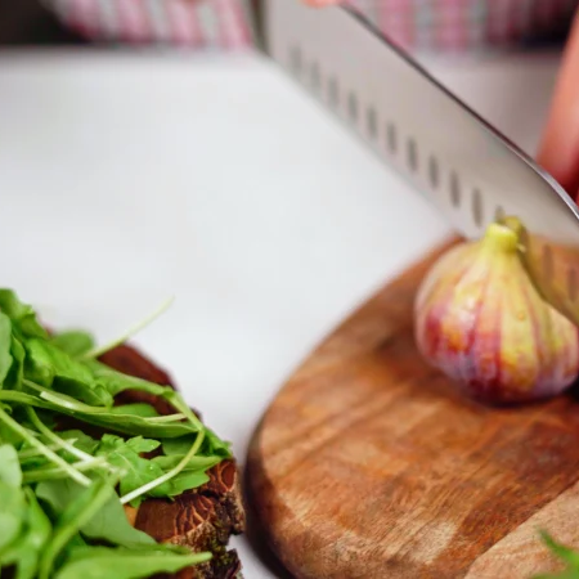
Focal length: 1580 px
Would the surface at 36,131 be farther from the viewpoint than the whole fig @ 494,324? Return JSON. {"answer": true}
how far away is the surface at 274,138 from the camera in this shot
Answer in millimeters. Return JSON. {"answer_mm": 616}
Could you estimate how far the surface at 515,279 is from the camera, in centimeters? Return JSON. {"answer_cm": 44.3}
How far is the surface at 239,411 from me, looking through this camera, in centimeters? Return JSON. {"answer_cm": 48.4}
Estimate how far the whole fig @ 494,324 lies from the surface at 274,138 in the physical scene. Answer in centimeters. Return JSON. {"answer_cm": 20.8}
